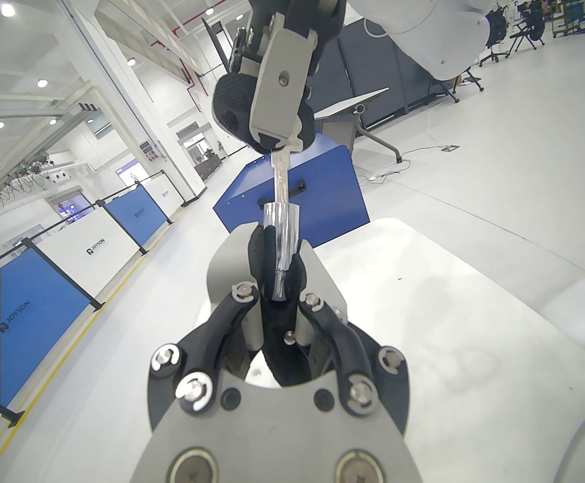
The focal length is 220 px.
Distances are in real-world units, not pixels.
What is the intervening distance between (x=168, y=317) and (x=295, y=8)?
7.142 ft

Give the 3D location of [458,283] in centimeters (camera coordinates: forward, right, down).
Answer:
(34.6, 29.2, 6.3)

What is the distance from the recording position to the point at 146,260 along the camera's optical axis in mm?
3681

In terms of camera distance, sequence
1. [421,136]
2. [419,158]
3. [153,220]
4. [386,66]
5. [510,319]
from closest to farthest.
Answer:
[510,319] → [419,158] → [421,136] → [386,66] → [153,220]

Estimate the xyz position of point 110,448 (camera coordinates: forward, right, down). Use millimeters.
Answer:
(1055, -906, 1087)

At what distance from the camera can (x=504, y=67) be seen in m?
3.490

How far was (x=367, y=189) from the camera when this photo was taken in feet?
7.147

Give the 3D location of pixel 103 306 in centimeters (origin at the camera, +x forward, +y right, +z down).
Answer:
(283.6, -237.4, 82.1)

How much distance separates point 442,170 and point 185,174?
5.894 m

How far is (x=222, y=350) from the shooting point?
0.073 m

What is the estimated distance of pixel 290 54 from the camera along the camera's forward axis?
0.093 metres

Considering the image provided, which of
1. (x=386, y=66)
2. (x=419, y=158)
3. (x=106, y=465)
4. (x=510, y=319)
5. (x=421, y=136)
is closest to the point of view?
(x=510, y=319)

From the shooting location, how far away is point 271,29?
92 millimetres

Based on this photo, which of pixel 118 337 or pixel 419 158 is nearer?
pixel 118 337

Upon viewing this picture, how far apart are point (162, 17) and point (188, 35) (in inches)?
34.79

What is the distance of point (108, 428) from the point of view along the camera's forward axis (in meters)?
1.173

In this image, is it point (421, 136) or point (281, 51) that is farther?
point (421, 136)

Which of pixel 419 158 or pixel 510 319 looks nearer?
pixel 510 319

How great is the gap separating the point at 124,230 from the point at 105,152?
2957mm

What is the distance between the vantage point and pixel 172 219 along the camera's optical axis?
214.90 inches

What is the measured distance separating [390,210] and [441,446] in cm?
174.9

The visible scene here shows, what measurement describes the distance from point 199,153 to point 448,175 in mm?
7209

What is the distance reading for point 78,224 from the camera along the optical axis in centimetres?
306.7
